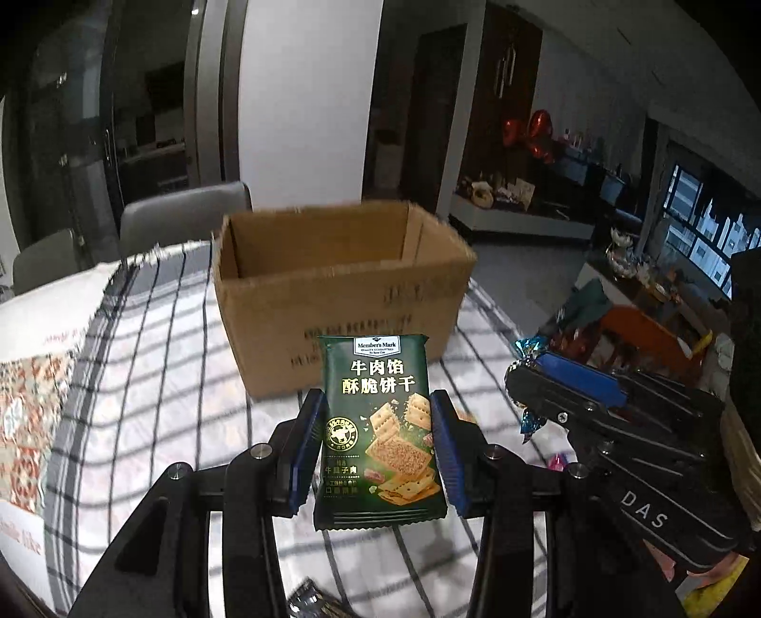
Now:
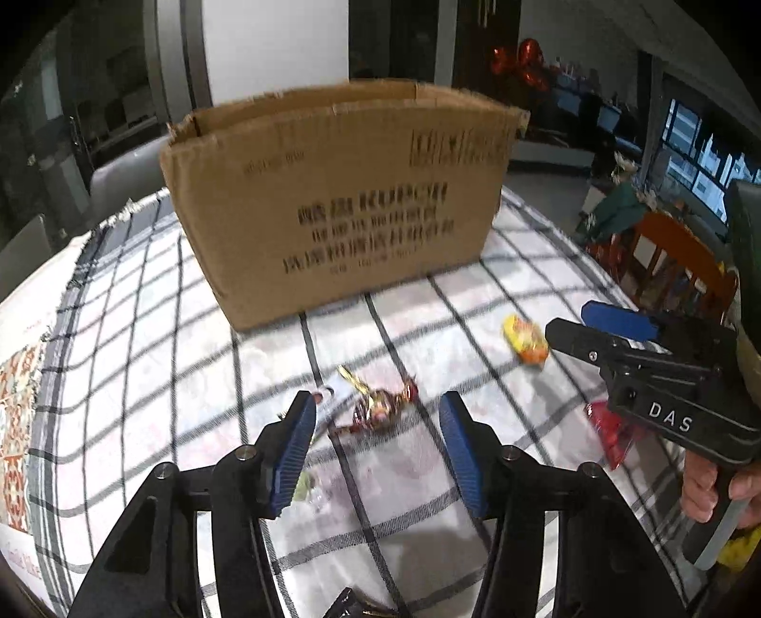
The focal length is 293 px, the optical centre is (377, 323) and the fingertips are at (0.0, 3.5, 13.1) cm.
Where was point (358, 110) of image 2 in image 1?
[348, 273]
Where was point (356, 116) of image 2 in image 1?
[345, 278]
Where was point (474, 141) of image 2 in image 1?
[434, 284]
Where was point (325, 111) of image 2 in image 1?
[326, 272]
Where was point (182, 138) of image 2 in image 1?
[228, 266]
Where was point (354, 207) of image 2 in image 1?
[342, 330]
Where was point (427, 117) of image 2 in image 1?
[397, 275]
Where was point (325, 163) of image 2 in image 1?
[323, 305]
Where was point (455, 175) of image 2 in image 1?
[418, 307]
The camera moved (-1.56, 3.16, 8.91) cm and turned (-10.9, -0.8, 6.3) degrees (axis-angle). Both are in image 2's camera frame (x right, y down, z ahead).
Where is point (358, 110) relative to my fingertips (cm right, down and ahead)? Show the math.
In image 1: (348, 273)
Lens distortion: too large to triangulate
Estimated depth ≈ 12.0 cm
Right of the camera ≈ -0.9 cm
Down from the camera ≈ -10.9 cm
Offset = (right, down, depth) - fingertips = (-0.9, -10.9, 12.0) - (0.0, 3.5, 13.1) = (-0.9, -14.4, -1.1) cm
Between the fingers? no
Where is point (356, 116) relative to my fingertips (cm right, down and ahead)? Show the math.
In image 1: (345, 278)
Lens distortion: too large to triangulate
Estimated depth ≈ 12.2 cm
Right of the camera ≈ -1.1 cm
Down from the camera ≈ -10.6 cm
Offset = (right, down, depth) - fingertips = (-1.1, -10.6, 12.2) - (0.0, 3.5, 13.1) = (-1.1, -14.1, -0.9) cm
Between the fingers? no
